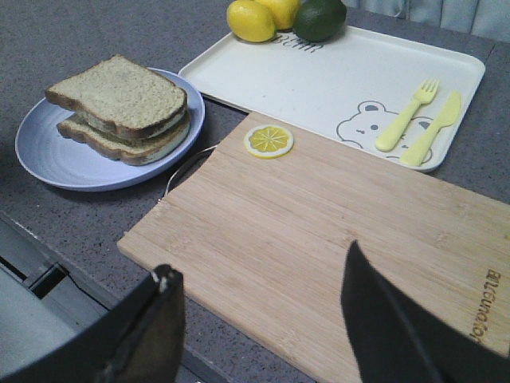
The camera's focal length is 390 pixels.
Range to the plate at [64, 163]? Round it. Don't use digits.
Forty-seven centimetres.

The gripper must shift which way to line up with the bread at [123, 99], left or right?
Left.

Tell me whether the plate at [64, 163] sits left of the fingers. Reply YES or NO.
YES.

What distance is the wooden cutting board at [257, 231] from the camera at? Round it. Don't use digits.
Thirty-eight centimetres.

